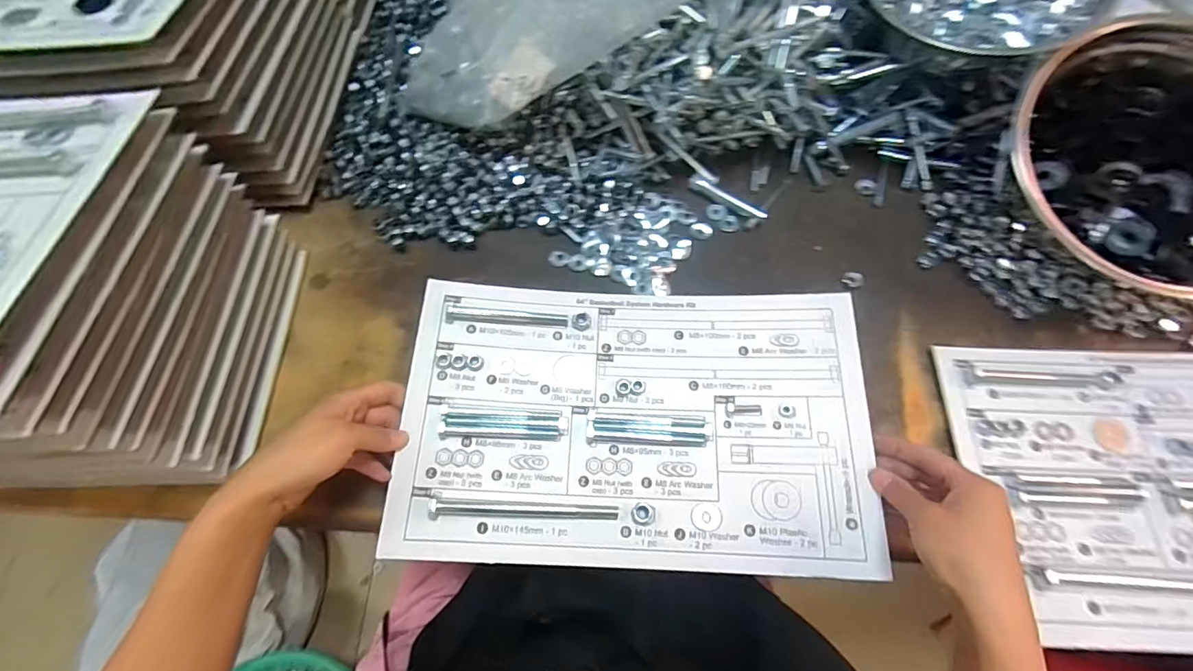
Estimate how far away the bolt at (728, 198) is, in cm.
54.2
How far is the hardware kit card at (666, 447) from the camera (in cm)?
43.6
